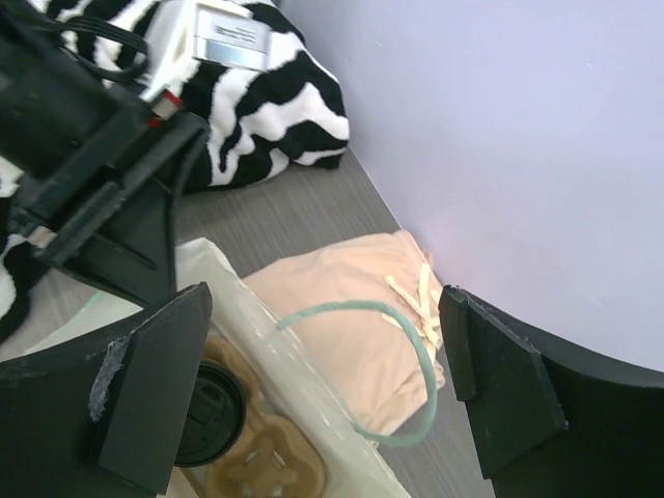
Operator: What direction, left or right, puts the gripper in line with the single takeout coffee?
Robot: The answer is left.
Operator: What's the distance between the gripper's fingertips and the brown carrier?
Robot: Estimated at 0.363 m.
Operator: If we only count the gripper's forward direction, how far is the single takeout coffee from the fingertips?
Robot: Looks like 0.032 m.
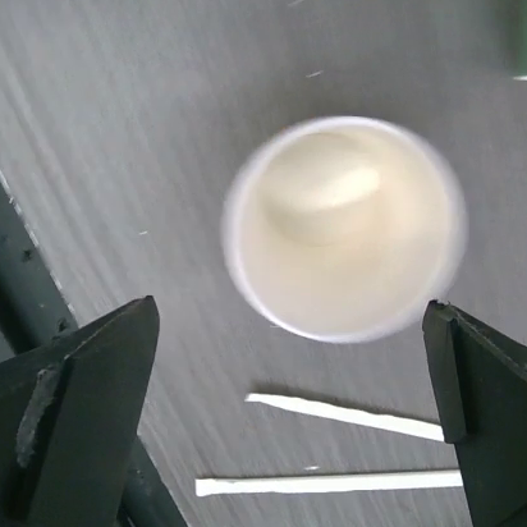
Operator: What direction, left or right, puts the gripper in line with the straws?
Robot: The answer is right.
Operator: What's the distance between the gripper's fingertips and the lidless brown cup?
Robot: Estimated at 0.137 m.
Operator: If we only count the gripper's forward direction, how far is the straws from the fingertips?
Robot: Looks like 0.047 m.
